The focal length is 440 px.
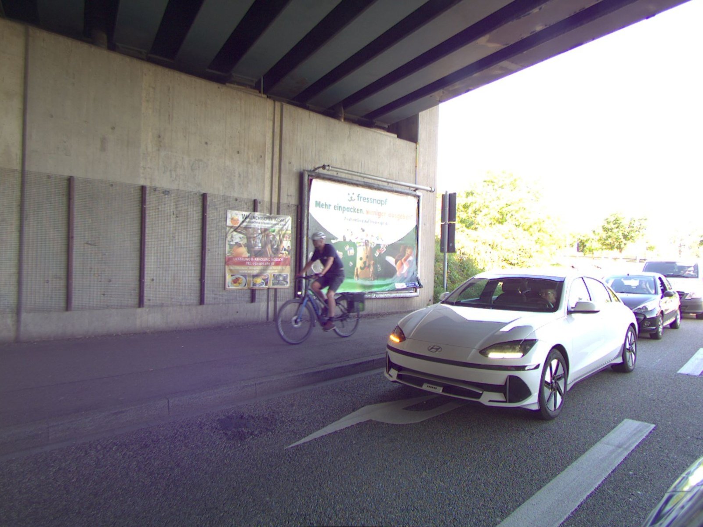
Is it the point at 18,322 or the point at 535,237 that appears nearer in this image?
the point at 18,322

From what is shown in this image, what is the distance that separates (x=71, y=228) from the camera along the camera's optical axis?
665 cm

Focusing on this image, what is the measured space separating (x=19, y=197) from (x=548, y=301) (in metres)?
7.38

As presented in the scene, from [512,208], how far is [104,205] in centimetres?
5519

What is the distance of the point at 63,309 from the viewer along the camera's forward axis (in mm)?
6632

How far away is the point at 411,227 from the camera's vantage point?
11.6 m

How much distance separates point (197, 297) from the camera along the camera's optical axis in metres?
8.00

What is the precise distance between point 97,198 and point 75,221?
47 cm

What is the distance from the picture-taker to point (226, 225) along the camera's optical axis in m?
8.33

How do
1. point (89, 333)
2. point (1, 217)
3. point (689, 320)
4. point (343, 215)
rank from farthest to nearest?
1. point (689, 320)
2. point (343, 215)
3. point (89, 333)
4. point (1, 217)

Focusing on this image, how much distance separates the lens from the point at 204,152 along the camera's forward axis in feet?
26.4

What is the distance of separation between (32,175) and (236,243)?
336 cm

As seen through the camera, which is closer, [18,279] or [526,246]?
[18,279]

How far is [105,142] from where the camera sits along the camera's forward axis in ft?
22.8

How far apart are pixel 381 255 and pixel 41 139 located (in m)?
7.20

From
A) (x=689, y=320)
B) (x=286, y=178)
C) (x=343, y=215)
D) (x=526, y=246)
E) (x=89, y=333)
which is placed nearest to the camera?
(x=89, y=333)

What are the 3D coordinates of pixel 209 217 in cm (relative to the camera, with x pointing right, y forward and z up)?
(-266, 812, 84)

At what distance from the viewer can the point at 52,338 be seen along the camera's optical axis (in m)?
6.50

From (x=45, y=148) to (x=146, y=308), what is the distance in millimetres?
2797

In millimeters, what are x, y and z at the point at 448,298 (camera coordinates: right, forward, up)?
(1332, 6003, -461)

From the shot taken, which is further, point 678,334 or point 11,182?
point 678,334

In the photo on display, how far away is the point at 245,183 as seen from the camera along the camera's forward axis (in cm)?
856

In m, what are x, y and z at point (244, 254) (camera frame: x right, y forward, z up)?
(-2.11, 8.58, 0.16)
